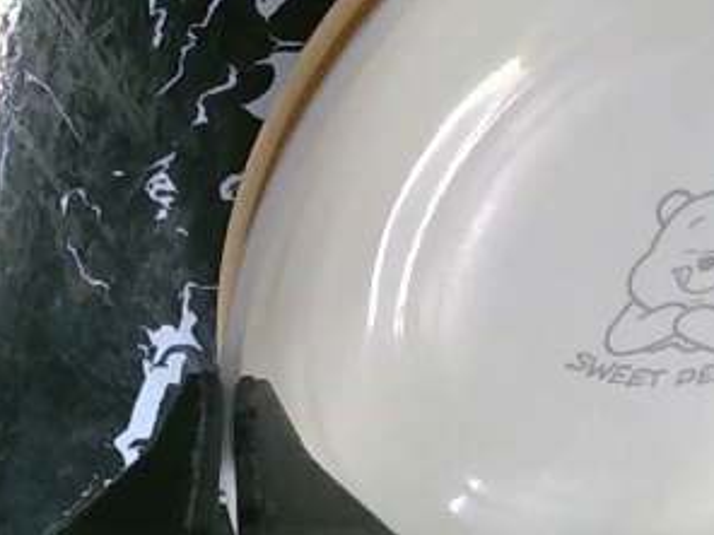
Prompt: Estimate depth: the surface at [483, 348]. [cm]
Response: About 19.5 centimetres

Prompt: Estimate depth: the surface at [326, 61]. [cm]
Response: About 14.9 centimetres

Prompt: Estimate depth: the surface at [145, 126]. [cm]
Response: About 18.2 centimetres

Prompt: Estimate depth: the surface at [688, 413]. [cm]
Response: About 21.3 centimetres

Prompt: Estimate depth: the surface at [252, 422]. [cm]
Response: About 11.8 centimetres

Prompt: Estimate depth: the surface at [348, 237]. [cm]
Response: About 16.8 centimetres

